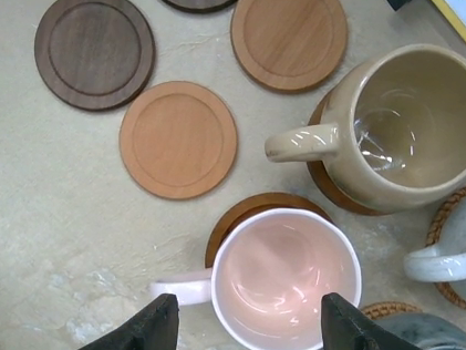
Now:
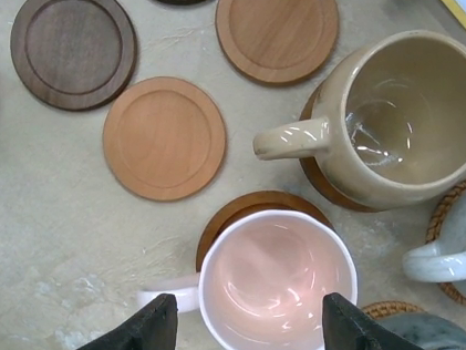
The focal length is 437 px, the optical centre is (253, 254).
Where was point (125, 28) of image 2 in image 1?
[144, 33]
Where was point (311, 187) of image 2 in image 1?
[317, 190]
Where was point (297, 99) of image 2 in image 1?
[305, 106]
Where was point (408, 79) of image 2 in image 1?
[413, 89]
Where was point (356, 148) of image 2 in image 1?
[362, 153]
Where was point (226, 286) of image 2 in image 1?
[234, 282]
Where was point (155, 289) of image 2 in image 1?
[167, 282]
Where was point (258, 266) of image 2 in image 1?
[265, 264]
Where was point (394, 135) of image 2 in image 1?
[398, 143]
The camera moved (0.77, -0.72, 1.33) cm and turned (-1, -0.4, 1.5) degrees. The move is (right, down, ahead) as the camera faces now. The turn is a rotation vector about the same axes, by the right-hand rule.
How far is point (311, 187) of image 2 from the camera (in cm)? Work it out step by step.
In image 1: (317, 190)
Lens distortion: small
Without the rotation = (317, 190) rotated by (1, 0.4, -1.5) degrees = (318, 180)
Shift in x = 318 - 311 = 7 px, too small to triangulate
Estimated depth ≈ 33.2 cm
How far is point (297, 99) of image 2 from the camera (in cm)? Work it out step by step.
In image 1: (305, 106)
Lens distortion: small
Without the rotation = (305, 106) rotated by (1, 0.4, -1.5) degrees = (304, 96)
Shift in x = 304 - 297 = 7 px, too small to triangulate
Estimated depth ≈ 32.5 cm
